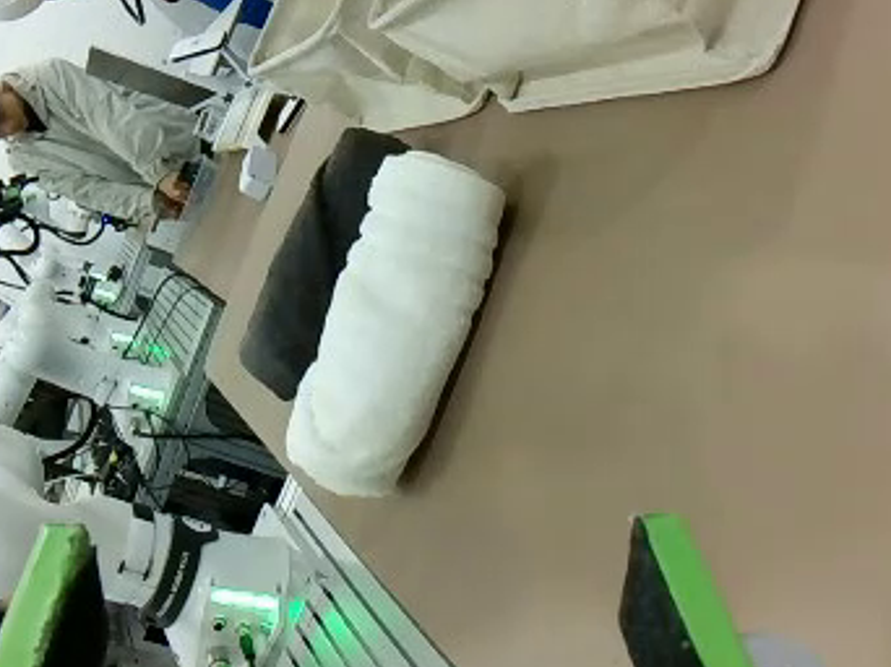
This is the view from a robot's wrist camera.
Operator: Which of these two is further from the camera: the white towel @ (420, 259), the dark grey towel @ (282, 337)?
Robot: The dark grey towel.
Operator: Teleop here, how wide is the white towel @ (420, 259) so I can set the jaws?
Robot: 8.2cm.
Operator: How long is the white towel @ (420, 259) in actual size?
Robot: 20.6cm.
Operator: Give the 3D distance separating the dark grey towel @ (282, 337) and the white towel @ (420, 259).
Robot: 19.2cm.
